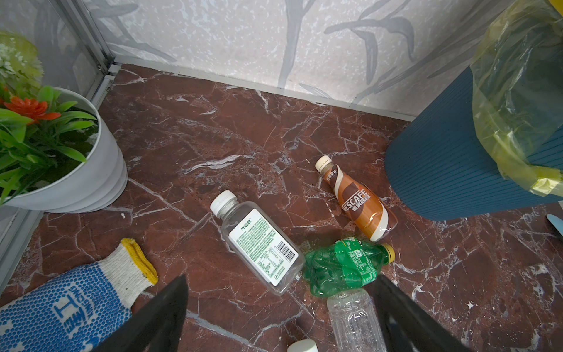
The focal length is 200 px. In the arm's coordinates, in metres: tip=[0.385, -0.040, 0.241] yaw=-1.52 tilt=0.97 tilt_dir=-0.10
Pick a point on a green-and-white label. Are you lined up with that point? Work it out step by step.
Green-and-white label: at (270, 254)
Spot straight below the gripper: (245, 288)
Error right in the image: about 0.030 m
Error up in the image: about 0.040 m
Image right, in the arm's axes = (cos(yaw), sin(yaw)) = (cos(-1.52), sin(-1.52)) = (0.051, -0.999)
Image up, in the arm's axes = (-sin(yaw), cos(yaw)) = (0.999, 0.051)
Move = error right * image right + error up * image up = 0.030 * (0.051, -0.999) + 0.040 * (0.999, 0.051) = (0.041, -0.028) m
Goal = tip + move = (0.385, -0.040) + (0.041, -0.028) = (0.426, -0.068) m
Length of the move = sqrt(0.041^2 + (-0.028)^2) = 0.050 m
Lined up (within 0.02 m)? 0.050 >= 0.02, so no
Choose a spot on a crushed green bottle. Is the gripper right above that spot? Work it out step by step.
Crushed green bottle: at (344, 265)
Spot straight below the gripper: (245, 288)
Error right in the image: about 0.145 m
Error up in the image: about 0.028 m
Image right, in the arm's axes = (cos(yaw), sin(yaw)) = (cos(-1.52), sin(-1.52)) = (0.051, -0.999)
Image up, in the arm's axes = (-sin(yaw), cos(yaw)) = (0.999, 0.051)
Move = error right * image right + error up * image up = 0.145 * (0.051, -0.999) + 0.028 * (0.999, 0.051) = (0.035, -0.143) m
Goal = tip + move = (0.385, -0.040) + (0.035, -0.143) = (0.420, -0.183) m
Length of the move = sqrt(0.035^2 + (-0.143)^2) = 0.147 m
Lined up (within 0.02 m)? 0.147 >= 0.02, so no
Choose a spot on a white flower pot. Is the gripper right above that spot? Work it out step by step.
White flower pot: at (92, 186)
Spot straight below the gripper: (245, 288)
Error right in the image: about -0.191 m
Error up in the image: about 0.101 m
Image right, in the arm's axes = (cos(yaw), sin(yaw)) = (cos(-1.52), sin(-1.52)) = (0.051, -0.999)
Image up, in the arm's axes = (-sin(yaw), cos(yaw)) = (0.999, 0.051)
Move = error right * image right + error up * image up = -0.191 * (0.051, -0.999) + 0.101 * (0.999, 0.051) = (0.091, 0.196) m
Goal = tip + move = (0.385, -0.040) + (0.091, 0.196) = (0.476, 0.156) m
Length of the move = sqrt(0.091^2 + 0.196^2) = 0.216 m
Lined up (within 0.02 m)? 0.216 >= 0.02, so no
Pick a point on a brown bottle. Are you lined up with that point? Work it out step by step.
Brown bottle: at (362, 206)
Spot straight below the gripper: (245, 288)
Error right in the image: about 0.182 m
Error up in the image: about 0.112 m
Image right, in the arm's axes = (cos(yaw), sin(yaw)) = (cos(-1.52), sin(-1.52)) = (0.051, -0.999)
Image up, in the arm's axes = (-sin(yaw), cos(yaw)) = (0.999, 0.051)
Move = error right * image right + error up * image up = 0.182 * (0.051, -0.999) + 0.112 * (0.999, 0.051) = (0.121, -0.176) m
Goal = tip + move = (0.385, -0.040) + (0.121, -0.176) = (0.506, -0.216) m
Length of the move = sqrt(0.121^2 + (-0.176)^2) = 0.214 m
Lined up (within 0.02 m)? 0.214 >= 0.02, so no
